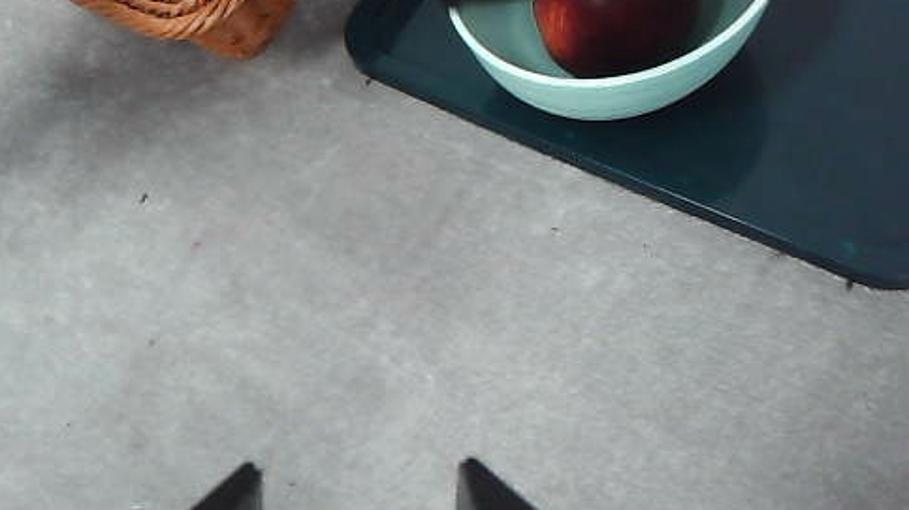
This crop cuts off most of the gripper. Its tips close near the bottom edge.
Operator: Is the dark tray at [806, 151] positioned to the left or right of the gripper in this frame?
Robot: Right
Operator: how far forward along the approach axis is the dark tray relative to the finger tips
Robot: 205 mm
